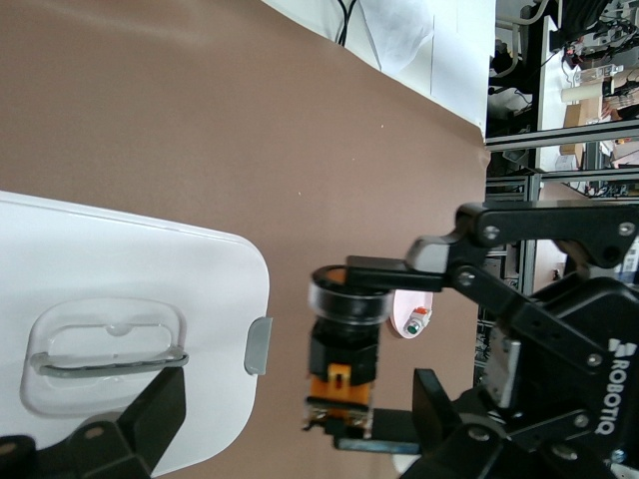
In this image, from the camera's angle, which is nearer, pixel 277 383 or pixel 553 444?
pixel 553 444

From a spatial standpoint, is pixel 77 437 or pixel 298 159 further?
pixel 298 159

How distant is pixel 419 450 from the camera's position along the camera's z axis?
20.0 centimetres

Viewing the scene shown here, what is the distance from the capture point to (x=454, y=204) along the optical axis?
1.105 metres

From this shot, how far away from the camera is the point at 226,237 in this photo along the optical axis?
1.315 ft

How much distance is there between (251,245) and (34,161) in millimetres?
239

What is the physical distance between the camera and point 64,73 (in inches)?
16.18

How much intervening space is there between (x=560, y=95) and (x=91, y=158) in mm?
2188

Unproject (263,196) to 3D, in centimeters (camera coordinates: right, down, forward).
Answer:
(-9.4, -7.5, 61.3)

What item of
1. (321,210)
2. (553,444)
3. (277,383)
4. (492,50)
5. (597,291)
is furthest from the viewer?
(492,50)

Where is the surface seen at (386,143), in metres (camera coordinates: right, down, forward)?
(0.141, -0.221, 0.850)

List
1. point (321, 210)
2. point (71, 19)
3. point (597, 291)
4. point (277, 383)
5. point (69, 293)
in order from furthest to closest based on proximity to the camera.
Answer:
point (321, 210)
point (277, 383)
point (71, 19)
point (69, 293)
point (597, 291)

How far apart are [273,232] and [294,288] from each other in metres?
0.110

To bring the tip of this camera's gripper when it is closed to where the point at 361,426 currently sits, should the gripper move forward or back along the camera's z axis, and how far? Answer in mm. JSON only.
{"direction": "forward", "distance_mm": 36}

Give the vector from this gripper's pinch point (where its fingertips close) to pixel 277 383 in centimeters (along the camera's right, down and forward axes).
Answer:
(-6.7, 17.5, 49.0)

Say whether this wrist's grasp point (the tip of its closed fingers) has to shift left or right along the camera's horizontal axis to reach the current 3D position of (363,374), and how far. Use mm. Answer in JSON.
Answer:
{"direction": "right", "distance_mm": 31}

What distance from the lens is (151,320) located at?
13.64 inches

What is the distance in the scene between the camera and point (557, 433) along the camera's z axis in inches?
7.27

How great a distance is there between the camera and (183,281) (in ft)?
1.204

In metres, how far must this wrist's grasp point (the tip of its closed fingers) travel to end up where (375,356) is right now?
0.047

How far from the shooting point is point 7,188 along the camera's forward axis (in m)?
0.383

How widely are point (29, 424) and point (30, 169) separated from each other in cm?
25.3

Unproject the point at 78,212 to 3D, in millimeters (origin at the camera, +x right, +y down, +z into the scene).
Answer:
(-191, -25, 301)

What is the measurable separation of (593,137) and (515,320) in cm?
113.4

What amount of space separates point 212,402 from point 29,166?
30.8 centimetres

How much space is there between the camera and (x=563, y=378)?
0.184 m

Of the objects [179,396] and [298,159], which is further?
[298,159]
